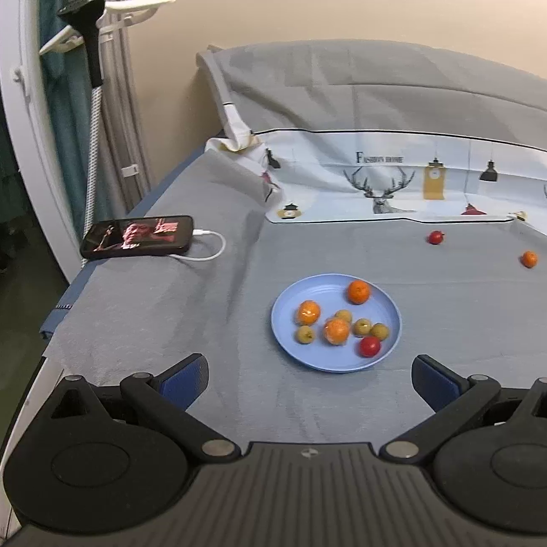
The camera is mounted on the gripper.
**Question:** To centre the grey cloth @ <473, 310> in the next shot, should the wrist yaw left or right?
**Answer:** Right

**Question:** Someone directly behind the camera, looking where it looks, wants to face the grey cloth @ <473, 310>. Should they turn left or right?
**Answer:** Right

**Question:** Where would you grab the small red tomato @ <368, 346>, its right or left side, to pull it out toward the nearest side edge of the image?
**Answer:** Right

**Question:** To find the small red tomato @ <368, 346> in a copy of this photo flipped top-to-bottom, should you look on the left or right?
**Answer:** Right

